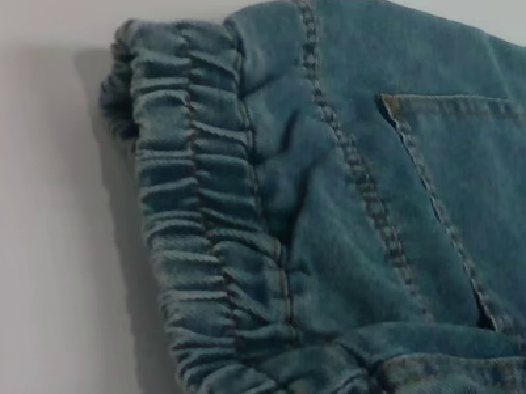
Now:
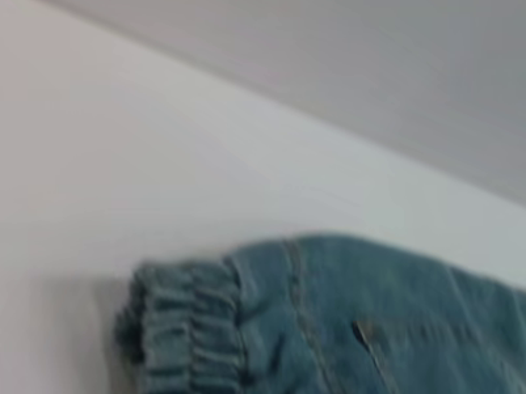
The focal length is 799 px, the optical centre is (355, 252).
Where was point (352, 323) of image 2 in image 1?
[376, 98]
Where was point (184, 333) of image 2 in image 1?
[181, 103]
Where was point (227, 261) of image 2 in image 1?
[228, 22]
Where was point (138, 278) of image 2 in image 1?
[120, 39]
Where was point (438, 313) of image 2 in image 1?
[473, 87]
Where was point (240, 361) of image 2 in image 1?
[247, 138]
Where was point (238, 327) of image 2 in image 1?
[242, 100]
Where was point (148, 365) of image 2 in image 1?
[144, 138]
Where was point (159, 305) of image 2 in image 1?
[148, 70]
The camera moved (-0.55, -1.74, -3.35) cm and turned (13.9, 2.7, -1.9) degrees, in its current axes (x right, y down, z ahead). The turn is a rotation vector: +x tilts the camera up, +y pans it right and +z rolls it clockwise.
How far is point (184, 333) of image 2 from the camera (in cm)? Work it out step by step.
Same point in image 1: (181, 103)
Lens distortion: small
With the camera's turn undone = (181, 103) rotated by (-13.9, -2.7, 1.9) degrees = (146, 292)
Parallax in y = 292 - 333 = -41 px
Pixels from centre = 292 - 252 = 40 px
Depth = (focal length * move down - pixels from centre * move ahead) / parallax = (799 * (-1.74) - 40 * (-3.35)) / (-41) = (-1390.26 - (-134)) / (-41) = -1256.26 / (-41) = 30.6 cm
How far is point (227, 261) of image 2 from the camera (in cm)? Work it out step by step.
Same point in image 1: (228, 22)
Lens distortion: small
With the camera's turn undone = (228, 22) rotated by (-13.9, -2.7, 1.9) degrees = (199, 216)
Parallax in y = 216 - 261 = -45 px
Pixels from centre = 216 - 252 = -36 px
Depth = (focal length * move down - pixels from centre * move ahead) / parallax = (799 * (-1.74) - (-36) * (-3.35)) / (-45) = (-1390.26 - 120.6) / (-45) = -1510.86 / (-45) = 33.6 cm
